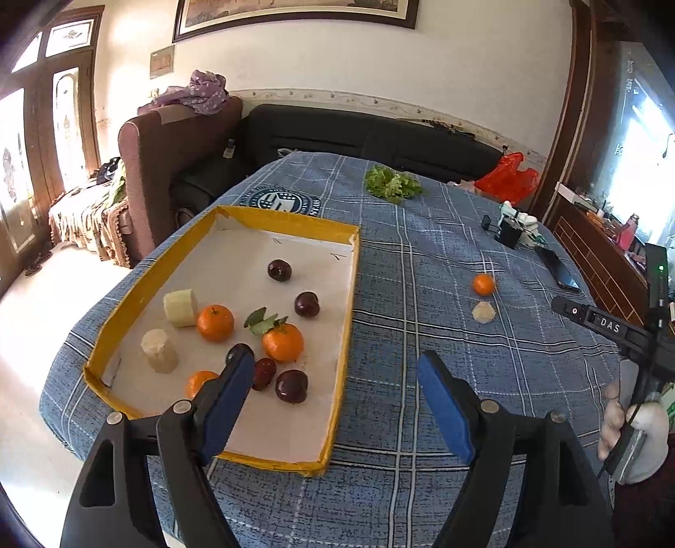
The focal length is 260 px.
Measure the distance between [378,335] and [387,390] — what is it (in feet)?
0.217

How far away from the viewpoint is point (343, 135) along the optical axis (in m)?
1.393

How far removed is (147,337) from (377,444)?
0.223 m

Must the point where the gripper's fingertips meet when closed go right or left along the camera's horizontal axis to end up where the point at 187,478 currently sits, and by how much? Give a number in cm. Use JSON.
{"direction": "left", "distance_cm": 3.6}

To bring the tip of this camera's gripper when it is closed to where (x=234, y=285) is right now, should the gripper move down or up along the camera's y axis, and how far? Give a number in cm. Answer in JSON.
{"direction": "up", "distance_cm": 3.3}

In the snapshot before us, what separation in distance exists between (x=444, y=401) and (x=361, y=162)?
2.474ft

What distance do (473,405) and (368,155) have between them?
1569 mm

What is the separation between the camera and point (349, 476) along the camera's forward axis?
15.9 cm

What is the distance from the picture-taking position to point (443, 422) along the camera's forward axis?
78mm

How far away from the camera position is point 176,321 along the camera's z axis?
0.223 m

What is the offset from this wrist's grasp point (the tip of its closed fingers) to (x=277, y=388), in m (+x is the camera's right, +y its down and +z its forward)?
(-0.047, 0.050, 0.065)

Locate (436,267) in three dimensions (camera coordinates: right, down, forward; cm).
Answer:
(15.4, -2.6, 37.7)

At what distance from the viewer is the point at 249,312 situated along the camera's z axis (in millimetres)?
268

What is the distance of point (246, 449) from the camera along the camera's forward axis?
0.162 metres

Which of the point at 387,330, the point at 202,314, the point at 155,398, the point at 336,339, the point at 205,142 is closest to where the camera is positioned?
the point at 155,398

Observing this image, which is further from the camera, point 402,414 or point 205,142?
point 205,142

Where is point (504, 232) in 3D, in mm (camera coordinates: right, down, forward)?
(369, -112, 474)

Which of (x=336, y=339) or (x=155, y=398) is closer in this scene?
(x=155, y=398)

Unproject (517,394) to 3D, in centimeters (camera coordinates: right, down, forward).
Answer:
(21.0, 12.8, 22.5)

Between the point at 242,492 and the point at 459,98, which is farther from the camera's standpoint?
the point at 459,98

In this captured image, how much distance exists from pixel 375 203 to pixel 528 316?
1.179 feet

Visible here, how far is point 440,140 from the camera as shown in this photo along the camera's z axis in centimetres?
132.0

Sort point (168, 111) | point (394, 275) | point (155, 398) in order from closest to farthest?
point (155, 398)
point (394, 275)
point (168, 111)

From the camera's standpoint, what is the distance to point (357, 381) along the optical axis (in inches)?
9.09

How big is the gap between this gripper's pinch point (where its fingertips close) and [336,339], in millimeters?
131

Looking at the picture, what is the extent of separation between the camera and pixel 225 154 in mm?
1368

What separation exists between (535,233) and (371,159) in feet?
3.653
